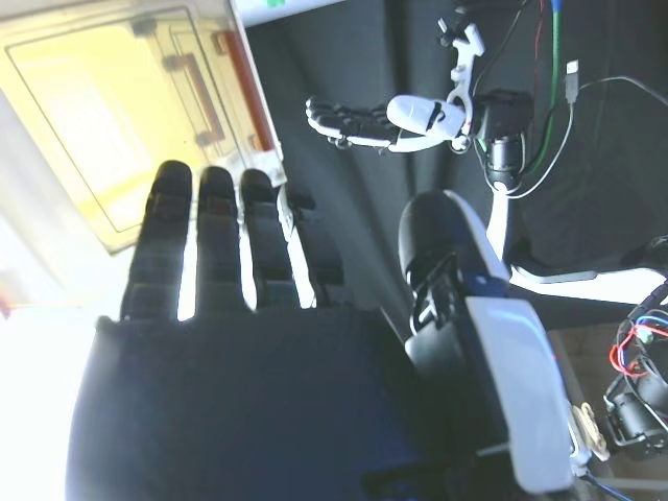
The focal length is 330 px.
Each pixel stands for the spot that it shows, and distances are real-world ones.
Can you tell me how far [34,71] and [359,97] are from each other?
0.646 metres

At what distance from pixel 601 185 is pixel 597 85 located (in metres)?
0.250

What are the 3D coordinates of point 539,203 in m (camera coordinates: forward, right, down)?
(0.852, 0.531, -0.173)

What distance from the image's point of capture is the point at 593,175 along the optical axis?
0.791m

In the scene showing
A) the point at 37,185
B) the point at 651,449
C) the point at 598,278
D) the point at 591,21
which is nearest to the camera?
the point at 37,185

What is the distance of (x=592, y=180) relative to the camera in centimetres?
79.8

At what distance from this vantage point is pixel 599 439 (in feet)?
1.076

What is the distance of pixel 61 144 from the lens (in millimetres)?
135

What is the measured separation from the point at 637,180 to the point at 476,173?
0.430 metres

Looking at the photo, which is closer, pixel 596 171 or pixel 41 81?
pixel 41 81

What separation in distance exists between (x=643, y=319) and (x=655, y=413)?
9.3cm

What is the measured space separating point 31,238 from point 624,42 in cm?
97.4

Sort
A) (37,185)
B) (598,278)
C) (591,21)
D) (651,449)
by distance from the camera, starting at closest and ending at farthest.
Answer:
(37,185), (651,449), (598,278), (591,21)

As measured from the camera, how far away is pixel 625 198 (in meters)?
0.818

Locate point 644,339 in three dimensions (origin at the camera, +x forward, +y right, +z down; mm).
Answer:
(292, 286, 65)

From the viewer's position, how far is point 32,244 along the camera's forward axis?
0.128m

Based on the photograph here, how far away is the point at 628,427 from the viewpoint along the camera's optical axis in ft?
1.038

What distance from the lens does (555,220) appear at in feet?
2.882

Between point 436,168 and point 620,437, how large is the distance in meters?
0.595

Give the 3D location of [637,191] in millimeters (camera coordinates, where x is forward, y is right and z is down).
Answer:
(801, 766, -197)

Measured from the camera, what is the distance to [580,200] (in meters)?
0.835

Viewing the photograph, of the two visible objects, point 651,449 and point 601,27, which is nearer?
point 651,449
